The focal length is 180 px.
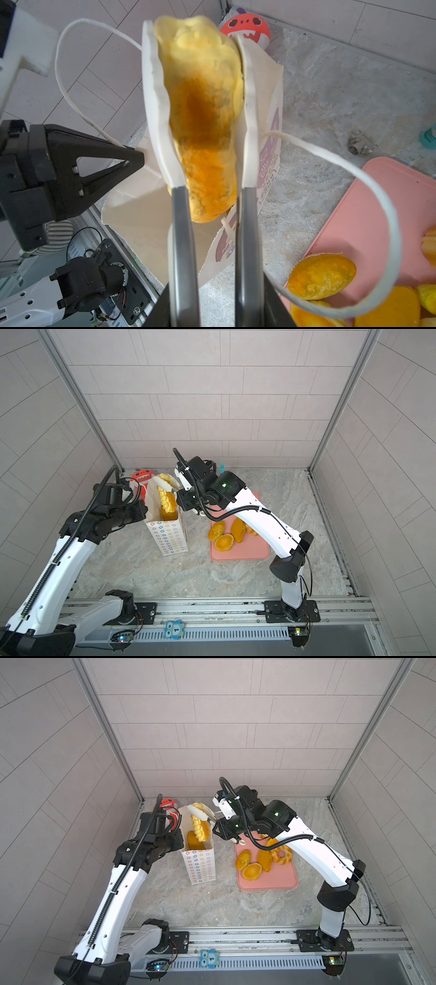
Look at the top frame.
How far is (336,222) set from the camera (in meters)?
0.351

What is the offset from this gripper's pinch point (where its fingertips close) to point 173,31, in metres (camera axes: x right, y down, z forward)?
(-0.020, -0.115, 0.001)

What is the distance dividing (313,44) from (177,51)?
0.530 m

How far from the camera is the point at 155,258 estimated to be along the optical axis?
173 millimetres

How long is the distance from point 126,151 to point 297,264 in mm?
324

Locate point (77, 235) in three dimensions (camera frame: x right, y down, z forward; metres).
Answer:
(-0.404, 0.192, 0.515)

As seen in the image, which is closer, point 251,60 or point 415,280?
point 251,60

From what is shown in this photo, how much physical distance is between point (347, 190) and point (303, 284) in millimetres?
188

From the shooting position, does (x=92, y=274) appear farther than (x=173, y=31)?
Yes

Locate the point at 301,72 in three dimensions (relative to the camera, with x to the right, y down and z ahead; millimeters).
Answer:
(208, -208, 474)

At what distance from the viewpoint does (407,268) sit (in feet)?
0.991

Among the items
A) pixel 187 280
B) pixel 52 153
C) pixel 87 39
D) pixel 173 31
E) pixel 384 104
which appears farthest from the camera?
pixel 87 39

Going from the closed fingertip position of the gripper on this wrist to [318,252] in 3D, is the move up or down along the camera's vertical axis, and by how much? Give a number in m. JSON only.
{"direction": "down", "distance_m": 0.105}

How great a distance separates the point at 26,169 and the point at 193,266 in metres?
0.138

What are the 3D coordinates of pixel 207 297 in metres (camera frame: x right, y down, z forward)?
(-0.023, 0.270, 0.376)

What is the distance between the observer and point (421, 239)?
308 mm

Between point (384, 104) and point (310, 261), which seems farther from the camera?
point (384, 104)

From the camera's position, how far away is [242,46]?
9.6cm

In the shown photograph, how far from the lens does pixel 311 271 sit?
29.4 centimetres

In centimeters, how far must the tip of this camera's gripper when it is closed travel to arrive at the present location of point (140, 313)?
43.9

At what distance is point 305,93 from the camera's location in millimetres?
455

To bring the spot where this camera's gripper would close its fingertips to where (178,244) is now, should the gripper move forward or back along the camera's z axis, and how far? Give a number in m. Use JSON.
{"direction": "back", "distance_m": 0.024}

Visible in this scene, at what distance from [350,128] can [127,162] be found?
438mm

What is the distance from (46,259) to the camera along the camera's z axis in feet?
1.702

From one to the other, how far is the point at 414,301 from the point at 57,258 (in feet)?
2.622

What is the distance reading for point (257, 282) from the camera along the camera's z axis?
64mm

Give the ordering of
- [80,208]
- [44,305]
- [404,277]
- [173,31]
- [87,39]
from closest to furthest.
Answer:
1. [173,31]
2. [80,208]
3. [44,305]
4. [404,277]
5. [87,39]
